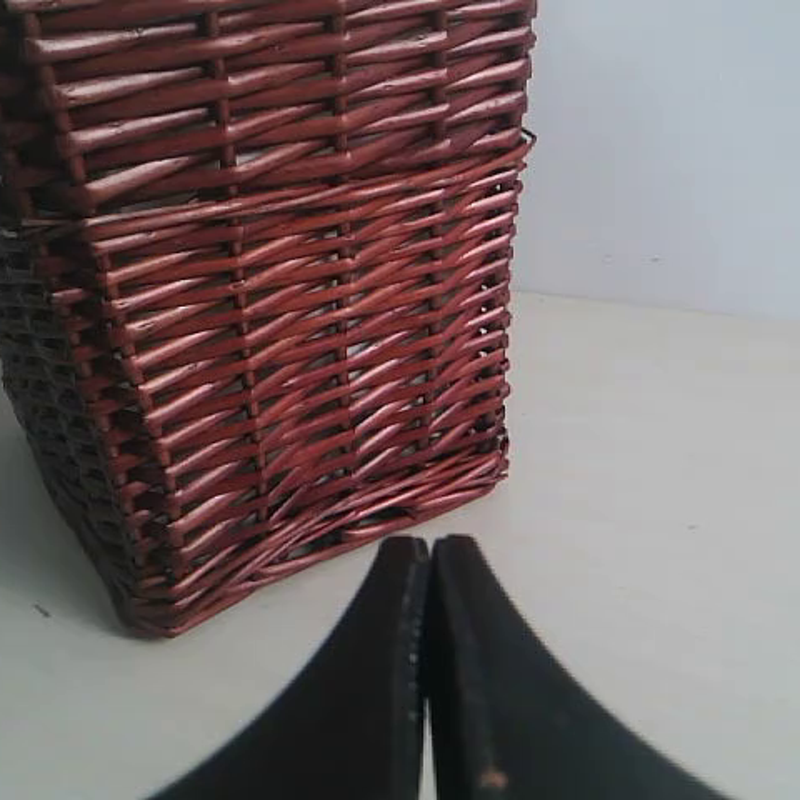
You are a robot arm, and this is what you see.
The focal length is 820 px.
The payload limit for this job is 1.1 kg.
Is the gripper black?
Yes, it is black.
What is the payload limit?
The payload limit is 1.1 kg.
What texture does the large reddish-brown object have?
It has a woven wicker texture.
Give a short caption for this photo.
Wicker basket near a black gripper
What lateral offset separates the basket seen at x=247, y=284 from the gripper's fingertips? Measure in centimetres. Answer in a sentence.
In the left-right direction, the basket seen at x=247, y=284 is displaced from the claw by 6.6 cm to the left.
